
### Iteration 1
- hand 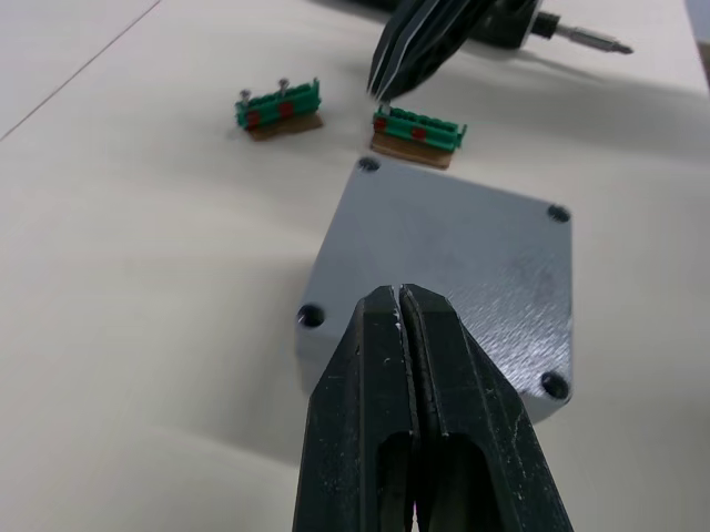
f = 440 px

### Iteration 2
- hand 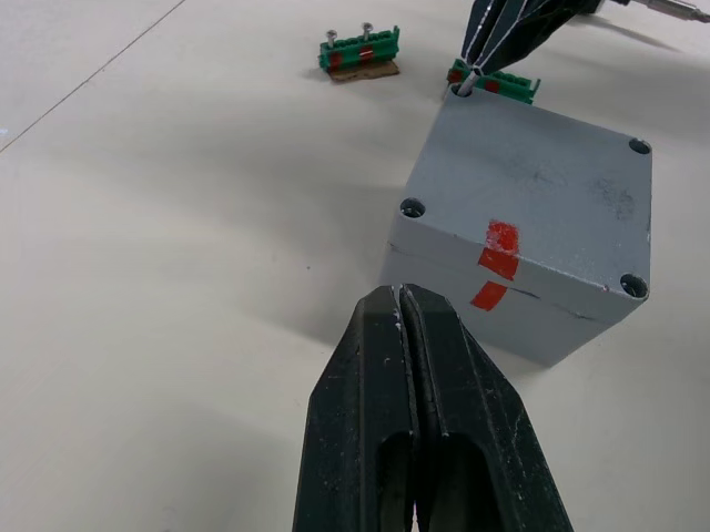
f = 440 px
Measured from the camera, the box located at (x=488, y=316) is 6.0 in away.
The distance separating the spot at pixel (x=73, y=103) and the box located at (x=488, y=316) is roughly 9.3 in.
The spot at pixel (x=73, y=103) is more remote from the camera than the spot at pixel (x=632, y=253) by 3.9 in.
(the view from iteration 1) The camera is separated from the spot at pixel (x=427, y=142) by 9.6 in.
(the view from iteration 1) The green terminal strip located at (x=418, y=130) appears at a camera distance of 9.4 in.
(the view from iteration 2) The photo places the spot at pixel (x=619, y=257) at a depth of 5.1 in.
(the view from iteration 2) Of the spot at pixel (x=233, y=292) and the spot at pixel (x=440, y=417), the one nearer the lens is the spot at pixel (x=440, y=417).
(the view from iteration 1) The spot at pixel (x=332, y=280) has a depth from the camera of 4.9 in.
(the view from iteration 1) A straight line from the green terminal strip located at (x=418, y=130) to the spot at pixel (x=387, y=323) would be 7.4 in long.
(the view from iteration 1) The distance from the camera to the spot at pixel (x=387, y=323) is 2.9 in.
